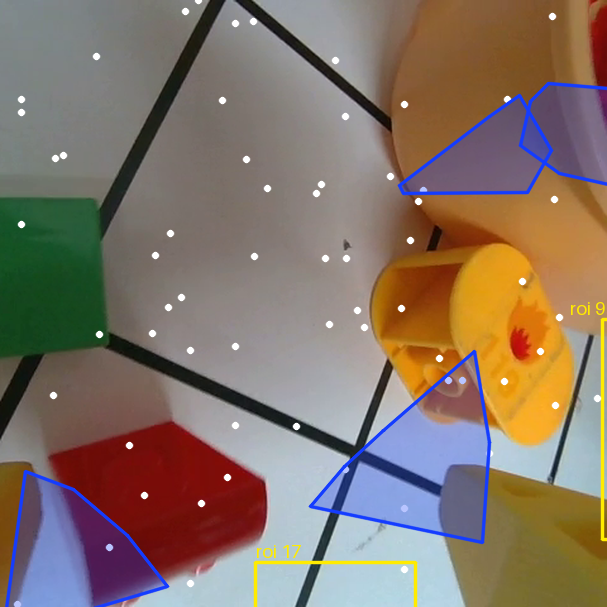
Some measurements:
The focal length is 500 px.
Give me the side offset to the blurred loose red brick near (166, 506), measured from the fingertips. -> 1.3 cm to the left, roughly.
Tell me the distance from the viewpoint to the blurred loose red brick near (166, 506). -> Its depth is about 8.5 cm.
